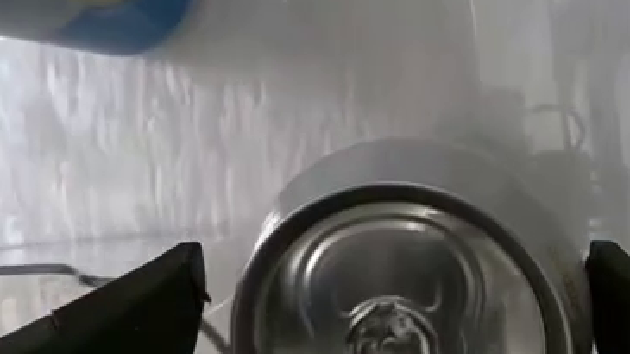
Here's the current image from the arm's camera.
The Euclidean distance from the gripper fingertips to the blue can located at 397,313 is 0.017 metres.
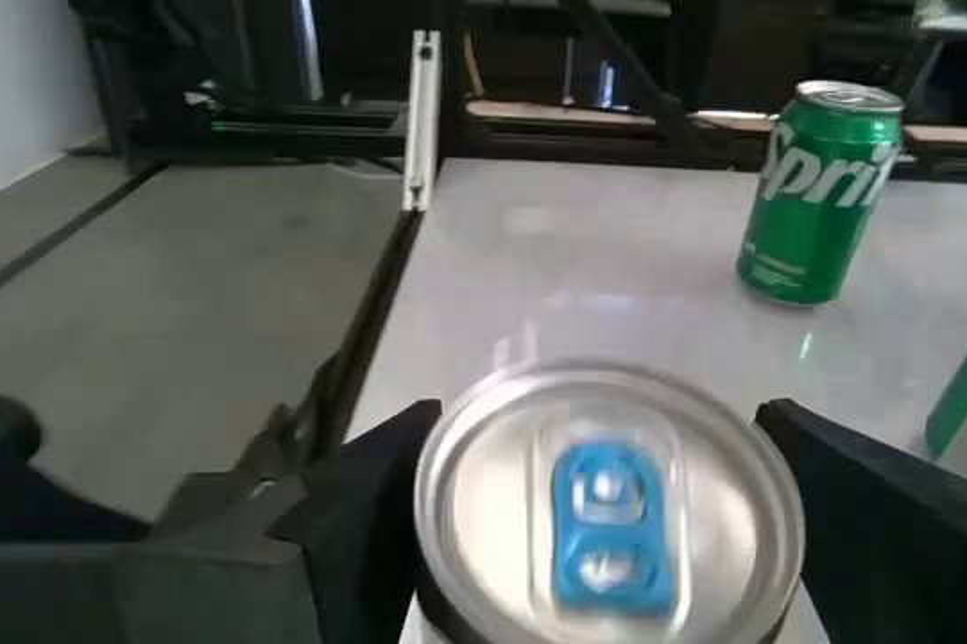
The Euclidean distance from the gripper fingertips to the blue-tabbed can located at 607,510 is 0.033 metres.
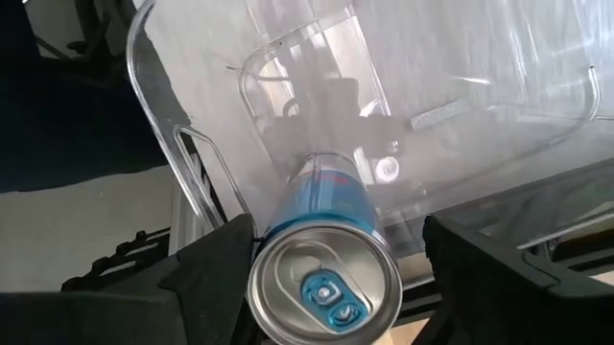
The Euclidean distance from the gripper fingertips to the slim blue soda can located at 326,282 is 0.020 metres.
